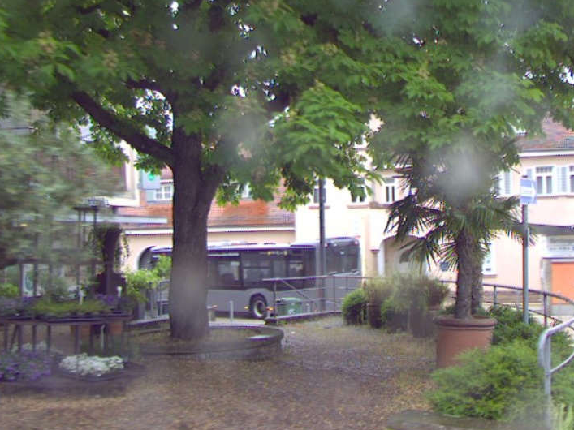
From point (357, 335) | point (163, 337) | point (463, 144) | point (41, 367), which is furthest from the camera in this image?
point (357, 335)

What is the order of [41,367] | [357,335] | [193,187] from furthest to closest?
1. [357,335]
2. [193,187]
3. [41,367]

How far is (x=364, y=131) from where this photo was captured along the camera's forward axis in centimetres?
1494

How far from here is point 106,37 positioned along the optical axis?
7.20 metres

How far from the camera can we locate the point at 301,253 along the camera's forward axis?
3008cm

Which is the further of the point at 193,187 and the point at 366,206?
the point at 366,206

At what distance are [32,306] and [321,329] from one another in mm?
7715

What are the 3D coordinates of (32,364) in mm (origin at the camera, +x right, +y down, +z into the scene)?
(-2473, 1391, 7645)

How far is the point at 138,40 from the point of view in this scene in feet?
24.2

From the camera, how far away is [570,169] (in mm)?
39075

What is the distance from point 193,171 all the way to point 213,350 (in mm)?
2519

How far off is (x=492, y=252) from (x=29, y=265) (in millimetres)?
36597

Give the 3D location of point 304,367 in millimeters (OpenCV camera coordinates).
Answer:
(184, 1651, 8930)

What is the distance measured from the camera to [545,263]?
29119mm

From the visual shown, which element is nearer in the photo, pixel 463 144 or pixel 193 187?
pixel 463 144

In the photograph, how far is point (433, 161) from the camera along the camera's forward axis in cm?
948

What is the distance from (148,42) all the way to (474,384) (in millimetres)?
4159

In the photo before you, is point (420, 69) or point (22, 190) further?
point (420, 69)

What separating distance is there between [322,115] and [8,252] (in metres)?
2.62

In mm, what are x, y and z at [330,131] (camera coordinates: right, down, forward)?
(354, -662, 6615)

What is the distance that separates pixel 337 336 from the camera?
1297 centimetres

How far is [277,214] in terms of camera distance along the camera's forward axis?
148ft

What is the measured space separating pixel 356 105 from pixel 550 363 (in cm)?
264
